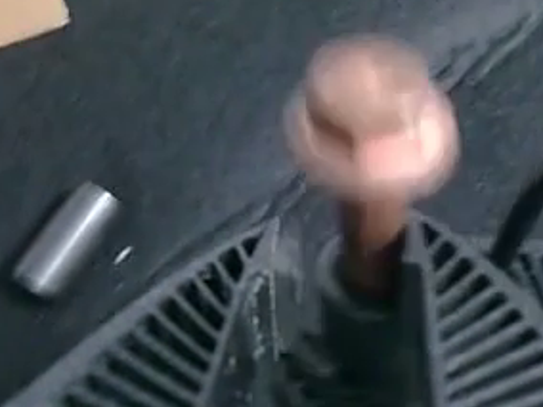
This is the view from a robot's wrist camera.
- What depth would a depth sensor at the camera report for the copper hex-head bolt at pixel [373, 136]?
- ~110 millimeters
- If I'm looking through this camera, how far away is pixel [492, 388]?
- ~91 millimeters
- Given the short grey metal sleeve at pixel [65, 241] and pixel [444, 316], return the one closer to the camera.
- pixel [444, 316]
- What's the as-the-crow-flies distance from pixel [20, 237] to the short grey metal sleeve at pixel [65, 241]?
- ~17 millimeters
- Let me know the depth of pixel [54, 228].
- ~259 millimeters
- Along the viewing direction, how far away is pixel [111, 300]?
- ~257 millimeters
